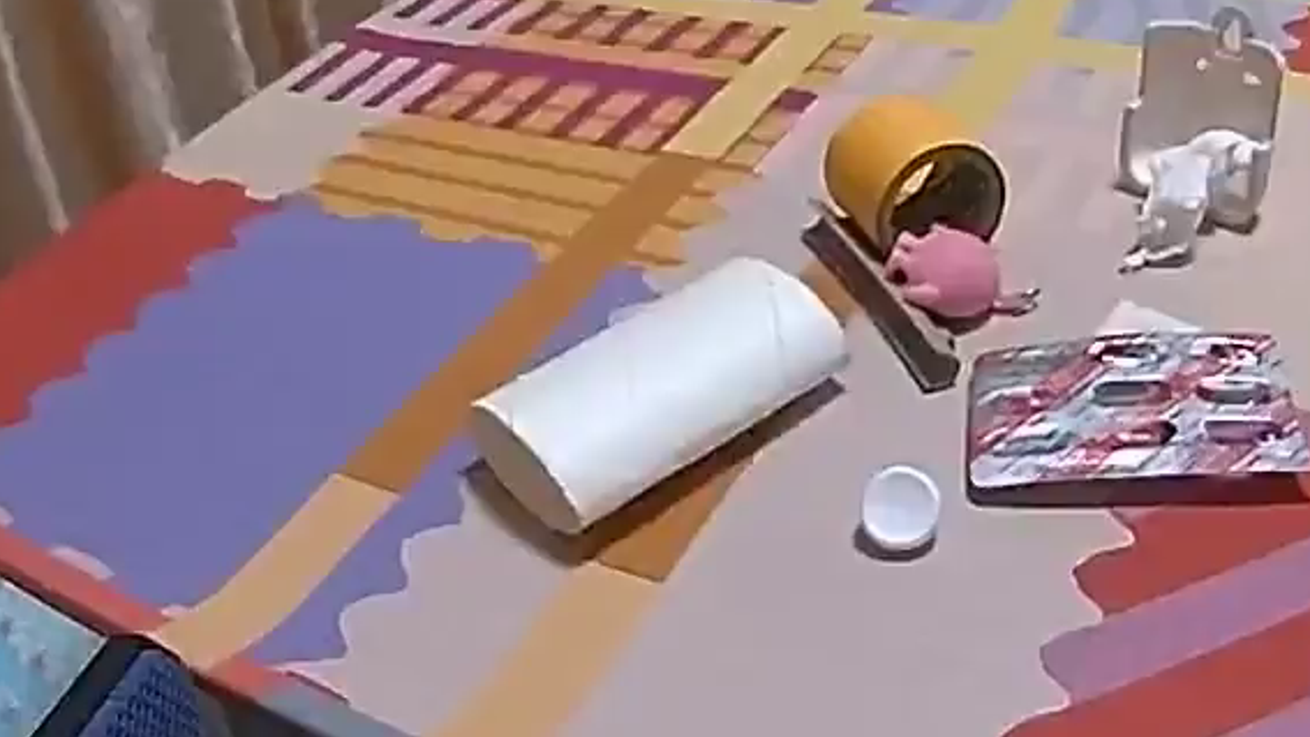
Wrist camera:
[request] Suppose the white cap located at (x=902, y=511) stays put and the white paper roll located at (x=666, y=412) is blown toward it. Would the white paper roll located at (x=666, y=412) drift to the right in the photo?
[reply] yes
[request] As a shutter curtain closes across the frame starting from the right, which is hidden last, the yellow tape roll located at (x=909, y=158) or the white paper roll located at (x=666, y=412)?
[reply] the white paper roll
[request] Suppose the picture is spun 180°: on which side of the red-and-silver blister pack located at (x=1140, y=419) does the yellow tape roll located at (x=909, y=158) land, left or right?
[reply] right
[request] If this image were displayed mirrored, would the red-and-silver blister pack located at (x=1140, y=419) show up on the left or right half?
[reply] left
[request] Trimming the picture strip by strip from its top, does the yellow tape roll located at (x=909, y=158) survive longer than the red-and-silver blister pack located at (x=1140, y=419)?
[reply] no
